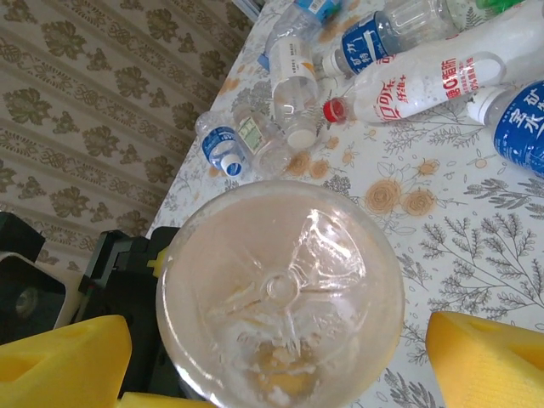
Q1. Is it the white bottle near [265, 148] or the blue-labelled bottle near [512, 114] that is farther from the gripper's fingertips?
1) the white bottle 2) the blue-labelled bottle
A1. 1

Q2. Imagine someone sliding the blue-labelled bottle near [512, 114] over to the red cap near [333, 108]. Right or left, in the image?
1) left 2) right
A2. 1

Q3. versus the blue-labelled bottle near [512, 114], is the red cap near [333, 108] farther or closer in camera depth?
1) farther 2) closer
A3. 1

